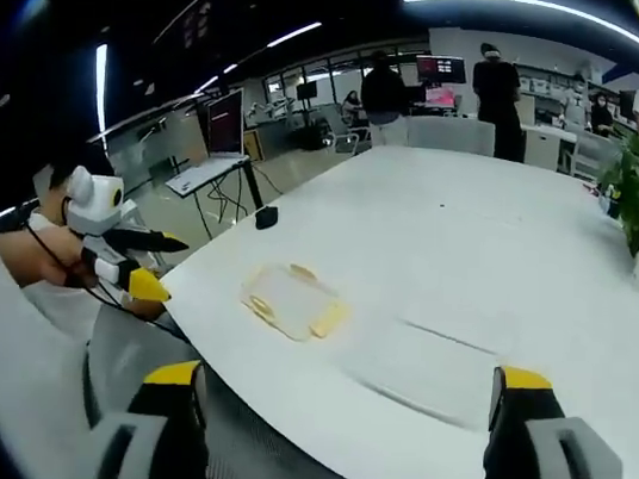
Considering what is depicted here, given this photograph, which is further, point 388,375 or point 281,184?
point 281,184

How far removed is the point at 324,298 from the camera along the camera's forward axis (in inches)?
15.69

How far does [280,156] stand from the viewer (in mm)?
5149

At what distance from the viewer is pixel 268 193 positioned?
129.27 inches

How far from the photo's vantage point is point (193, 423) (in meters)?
0.07

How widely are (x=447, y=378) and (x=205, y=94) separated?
6826 mm

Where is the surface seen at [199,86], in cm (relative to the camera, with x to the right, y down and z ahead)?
(-306.9, -376.7, 486.5)

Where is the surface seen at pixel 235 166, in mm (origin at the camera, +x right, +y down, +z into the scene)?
(-287, -246, 790)

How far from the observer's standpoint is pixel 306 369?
0.29 metres

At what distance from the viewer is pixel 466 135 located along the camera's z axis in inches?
38.17

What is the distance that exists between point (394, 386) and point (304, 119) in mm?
5905

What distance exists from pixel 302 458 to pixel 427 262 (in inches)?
14.52

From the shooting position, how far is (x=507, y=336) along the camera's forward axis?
0.25 metres

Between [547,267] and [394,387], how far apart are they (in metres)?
0.36

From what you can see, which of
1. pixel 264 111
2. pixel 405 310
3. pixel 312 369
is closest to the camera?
pixel 312 369

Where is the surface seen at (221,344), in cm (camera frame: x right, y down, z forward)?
(-15.9, 16.4, 35.1)

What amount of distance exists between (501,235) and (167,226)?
3.49 m

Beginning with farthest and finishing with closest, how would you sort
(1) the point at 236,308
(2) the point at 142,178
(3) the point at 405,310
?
1. (2) the point at 142,178
2. (1) the point at 236,308
3. (3) the point at 405,310

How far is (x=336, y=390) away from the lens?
261mm

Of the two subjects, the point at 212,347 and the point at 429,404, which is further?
the point at 212,347

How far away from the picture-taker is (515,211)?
494mm

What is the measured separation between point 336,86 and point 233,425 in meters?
6.04

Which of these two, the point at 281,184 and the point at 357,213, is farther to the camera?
the point at 281,184
